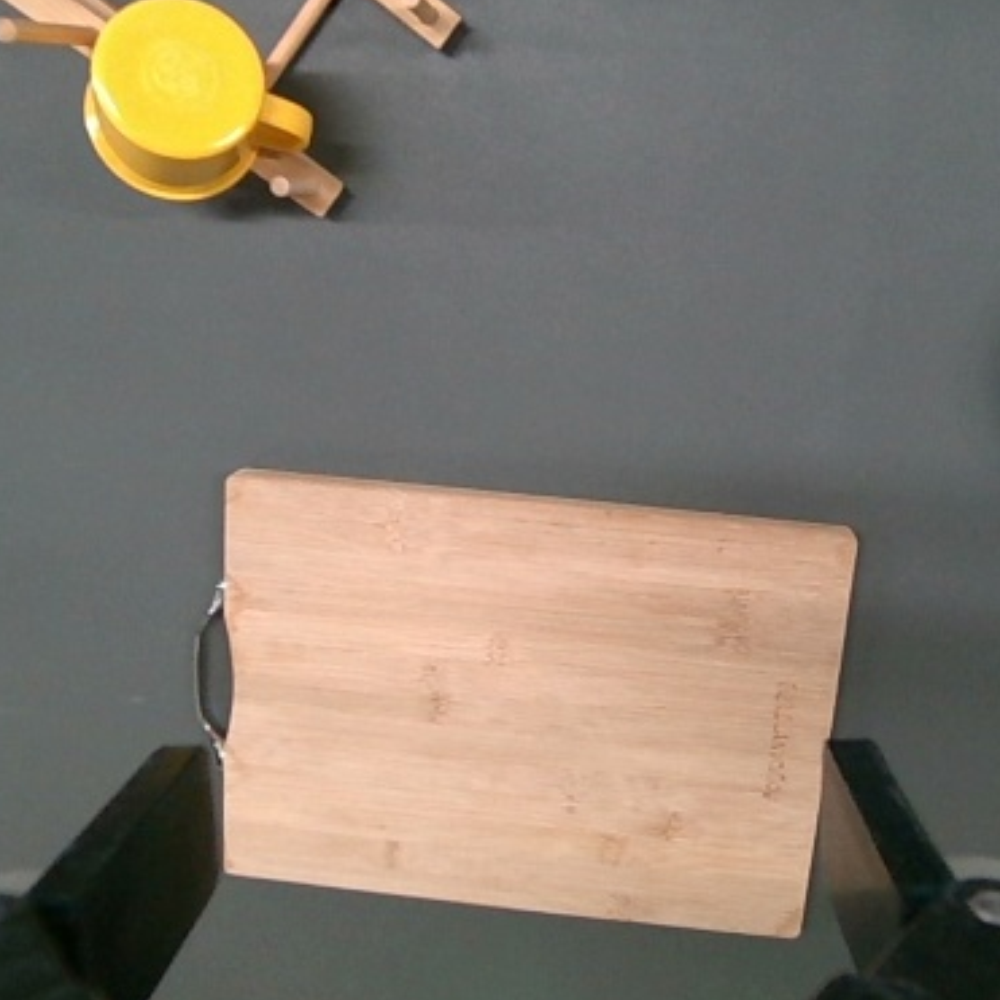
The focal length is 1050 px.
<question>will need to grip the wooden cutting board, how wide is it
(in mm) No need to be exact.</question>
<answer>Approximately 322 mm</answer>
